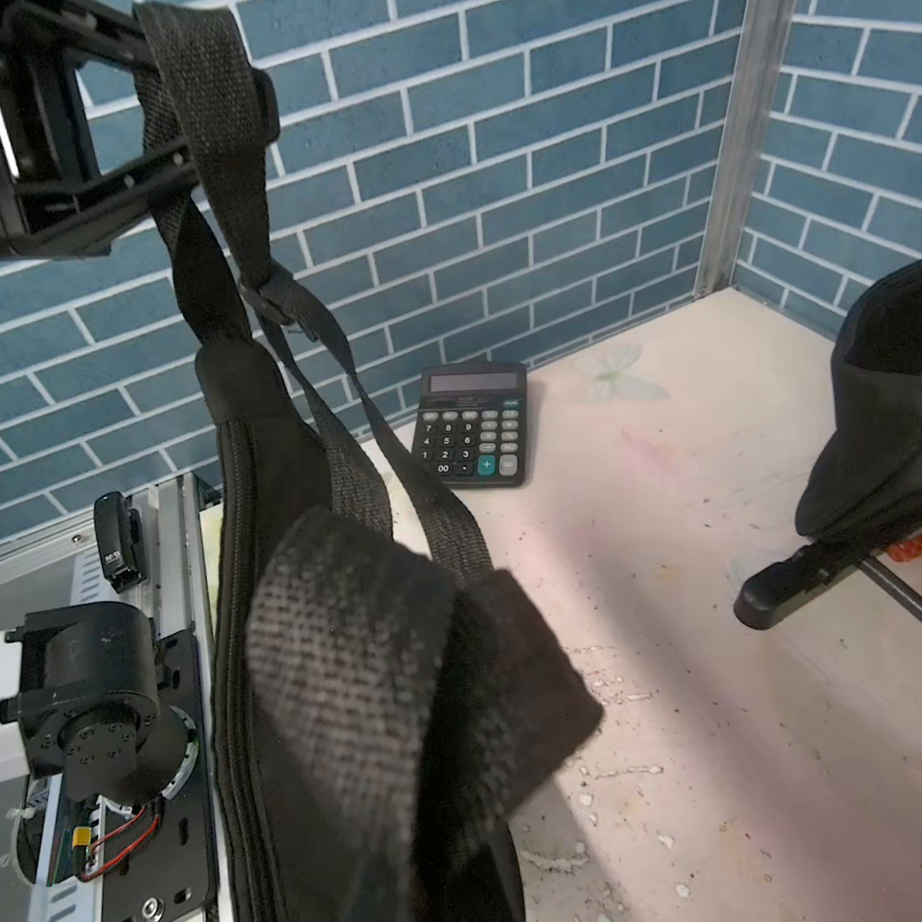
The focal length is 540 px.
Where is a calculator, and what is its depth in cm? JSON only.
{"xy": [472, 412], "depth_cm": 57.2}
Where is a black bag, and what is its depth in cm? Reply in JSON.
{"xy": [918, 435], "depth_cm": 28.0}
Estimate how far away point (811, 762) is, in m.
0.338
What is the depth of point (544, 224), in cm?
59.9
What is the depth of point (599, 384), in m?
0.602
